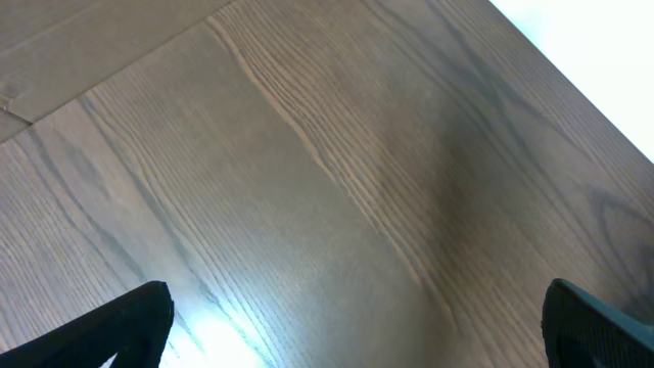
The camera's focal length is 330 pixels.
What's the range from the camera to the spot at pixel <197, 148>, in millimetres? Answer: 417 millimetres.
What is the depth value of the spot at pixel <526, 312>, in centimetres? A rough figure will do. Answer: 39 centimetres.
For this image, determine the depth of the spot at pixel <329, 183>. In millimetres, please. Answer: 415 millimetres.
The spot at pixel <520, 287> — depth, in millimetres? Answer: 400 millimetres.
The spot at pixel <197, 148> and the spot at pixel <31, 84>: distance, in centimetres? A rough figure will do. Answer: 20 centimetres.
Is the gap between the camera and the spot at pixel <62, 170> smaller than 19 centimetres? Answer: No.
